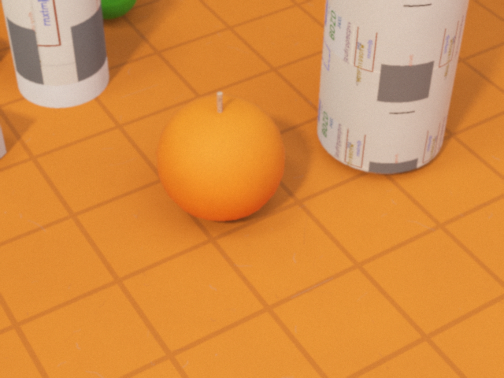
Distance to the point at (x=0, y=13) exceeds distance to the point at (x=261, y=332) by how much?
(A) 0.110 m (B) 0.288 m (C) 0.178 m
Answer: (C) 0.178 m
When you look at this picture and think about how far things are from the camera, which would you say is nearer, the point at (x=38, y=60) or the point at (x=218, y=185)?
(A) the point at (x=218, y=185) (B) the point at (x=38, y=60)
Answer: (A) the point at (x=218, y=185)
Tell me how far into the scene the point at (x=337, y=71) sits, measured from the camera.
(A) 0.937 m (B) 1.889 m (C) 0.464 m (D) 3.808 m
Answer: (C) 0.464 m
